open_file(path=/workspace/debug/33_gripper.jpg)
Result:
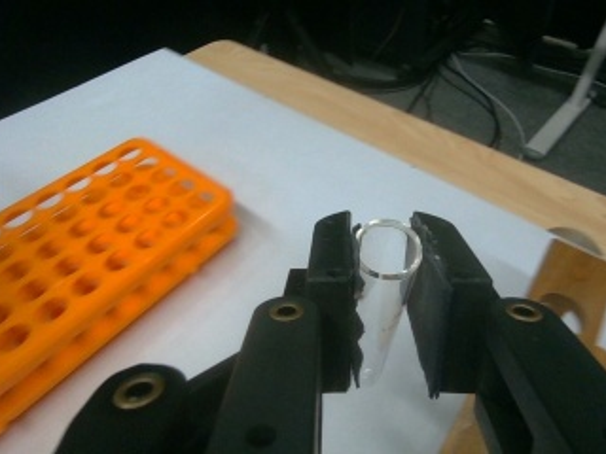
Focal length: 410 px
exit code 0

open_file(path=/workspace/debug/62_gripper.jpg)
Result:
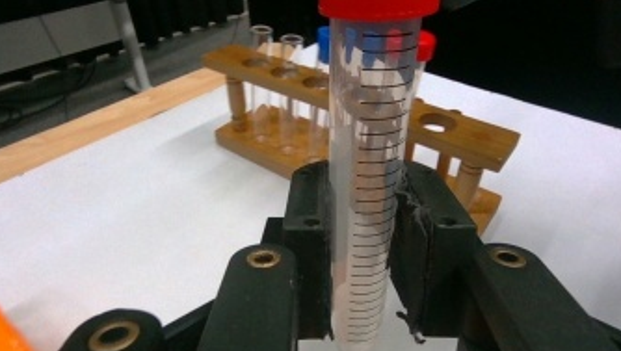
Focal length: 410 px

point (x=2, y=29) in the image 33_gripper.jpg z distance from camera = 87 cm
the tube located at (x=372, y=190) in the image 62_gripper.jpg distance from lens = 8 cm
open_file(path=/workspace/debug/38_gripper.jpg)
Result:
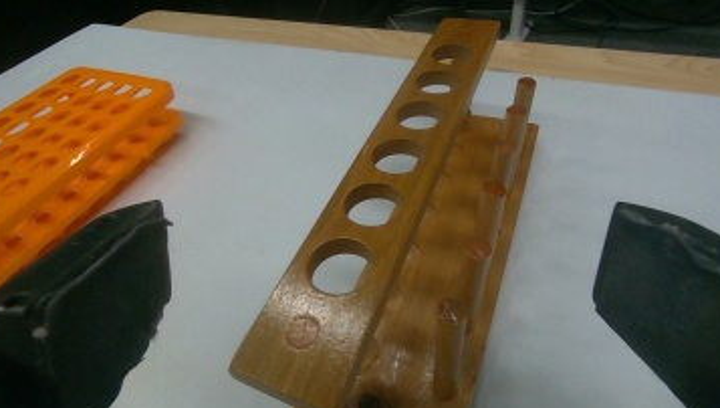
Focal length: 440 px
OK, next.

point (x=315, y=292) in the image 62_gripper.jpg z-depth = 8 cm
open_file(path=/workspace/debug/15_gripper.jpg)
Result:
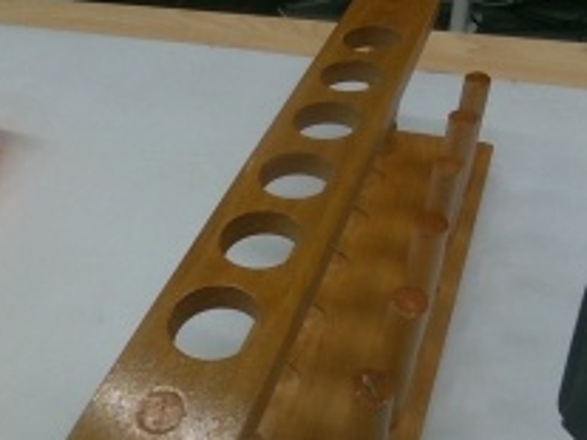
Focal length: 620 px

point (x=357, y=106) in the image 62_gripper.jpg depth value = 7 cm
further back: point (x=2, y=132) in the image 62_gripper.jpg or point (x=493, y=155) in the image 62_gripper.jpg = point (x=2, y=132) in the image 62_gripper.jpg
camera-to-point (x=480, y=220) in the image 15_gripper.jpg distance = 30 cm
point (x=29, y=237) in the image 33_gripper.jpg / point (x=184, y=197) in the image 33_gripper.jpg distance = 11 cm
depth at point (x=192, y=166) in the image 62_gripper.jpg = 35 cm
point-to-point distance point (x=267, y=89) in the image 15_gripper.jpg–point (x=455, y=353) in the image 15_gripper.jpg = 22 cm
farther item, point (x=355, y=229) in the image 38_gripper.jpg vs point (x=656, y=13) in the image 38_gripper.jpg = point (x=656, y=13) in the image 38_gripper.jpg
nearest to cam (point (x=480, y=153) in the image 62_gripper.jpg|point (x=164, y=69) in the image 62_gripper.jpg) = point (x=480, y=153) in the image 62_gripper.jpg
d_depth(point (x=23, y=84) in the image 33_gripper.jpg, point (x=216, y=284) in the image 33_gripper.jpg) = 62 cm
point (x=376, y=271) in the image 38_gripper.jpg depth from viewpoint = 15 cm
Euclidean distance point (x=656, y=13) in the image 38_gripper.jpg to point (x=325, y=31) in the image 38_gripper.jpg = 174 cm
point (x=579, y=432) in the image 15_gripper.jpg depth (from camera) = 9 cm
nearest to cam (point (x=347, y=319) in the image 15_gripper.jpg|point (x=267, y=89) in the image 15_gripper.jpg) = point (x=347, y=319) in the image 15_gripper.jpg
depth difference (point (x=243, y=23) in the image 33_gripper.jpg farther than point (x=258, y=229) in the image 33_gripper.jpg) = 113 cm
